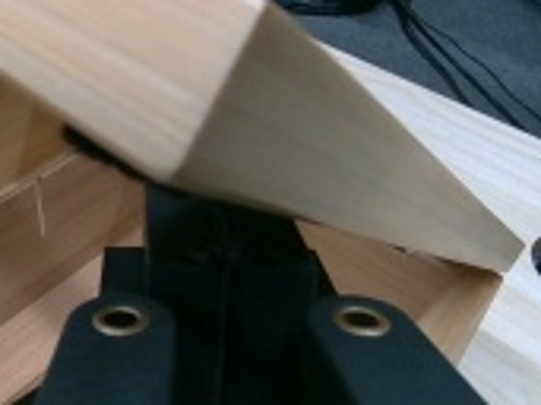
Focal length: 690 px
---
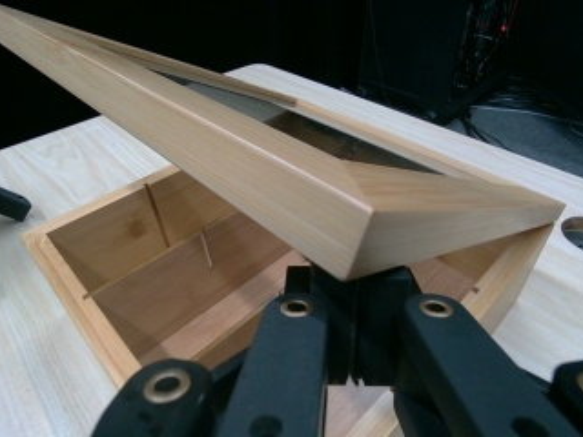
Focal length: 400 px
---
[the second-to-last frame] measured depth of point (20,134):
322 millimeters.
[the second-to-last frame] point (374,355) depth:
70 millimeters.
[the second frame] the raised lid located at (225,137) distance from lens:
86 millimeters.
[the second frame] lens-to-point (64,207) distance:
393 millimeters.
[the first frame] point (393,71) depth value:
1730 millimeters.
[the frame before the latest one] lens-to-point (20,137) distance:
324 millimeters.
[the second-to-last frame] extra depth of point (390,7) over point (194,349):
1882 millimeters.
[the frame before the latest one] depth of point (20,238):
262 millimeters.
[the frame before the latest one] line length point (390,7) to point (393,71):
321 millimeters.
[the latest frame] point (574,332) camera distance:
256 millimeters.
